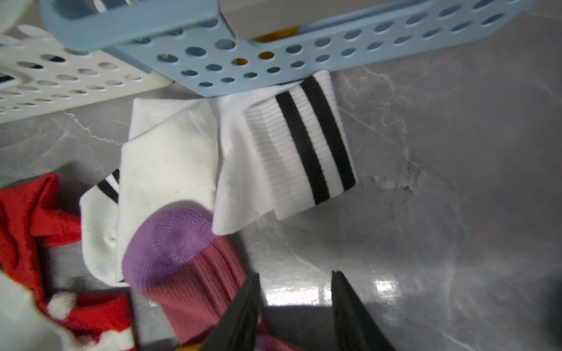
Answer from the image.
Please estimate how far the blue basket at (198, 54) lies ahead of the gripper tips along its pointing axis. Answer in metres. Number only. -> 0.043
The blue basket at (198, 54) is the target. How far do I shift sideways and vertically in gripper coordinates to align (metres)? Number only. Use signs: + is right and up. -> [-0.045, 0.092]
